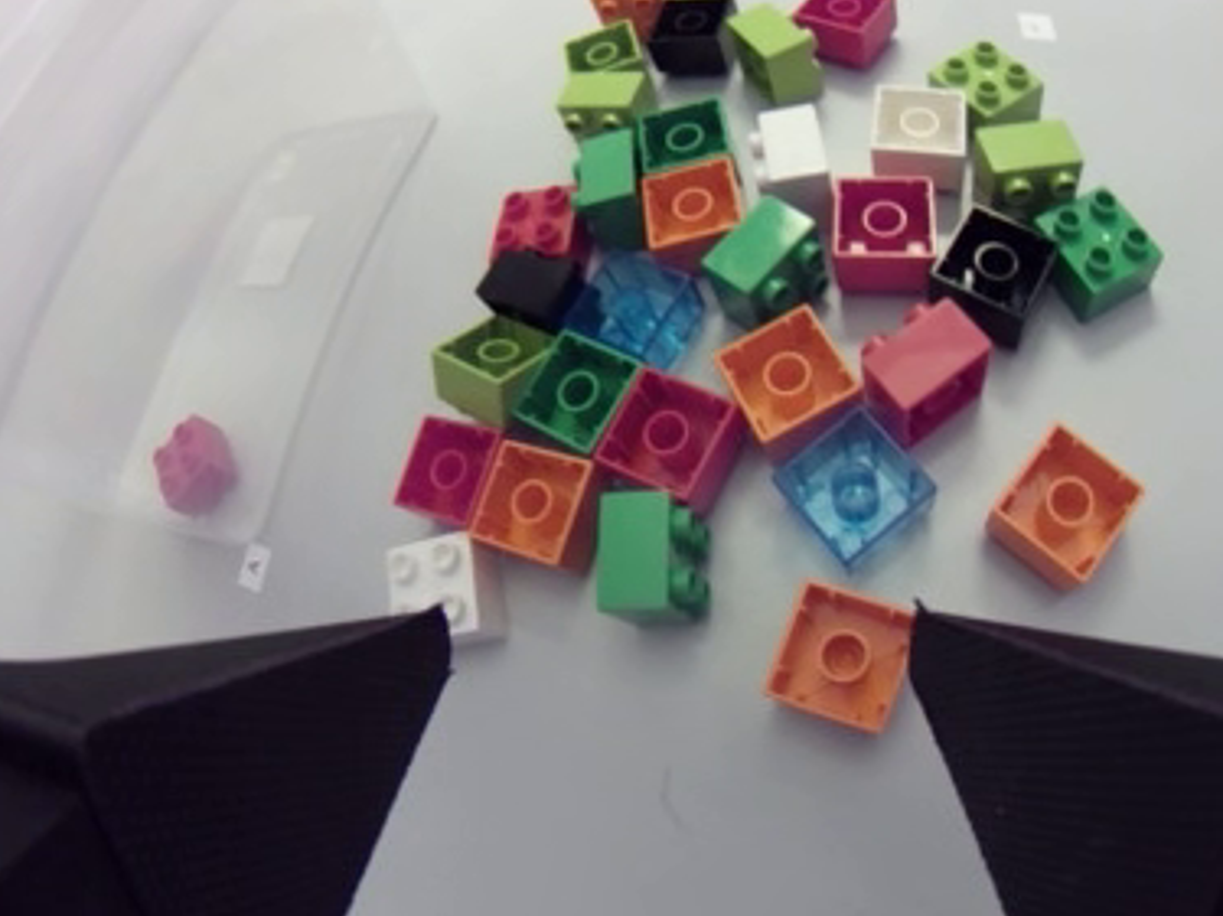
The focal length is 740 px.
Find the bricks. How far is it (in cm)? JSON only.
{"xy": [774, 265], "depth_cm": 20.7}
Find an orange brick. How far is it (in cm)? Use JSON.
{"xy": [839, 653], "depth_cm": 18.2}
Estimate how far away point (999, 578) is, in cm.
18.9
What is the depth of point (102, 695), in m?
0.045
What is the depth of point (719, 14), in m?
0.281
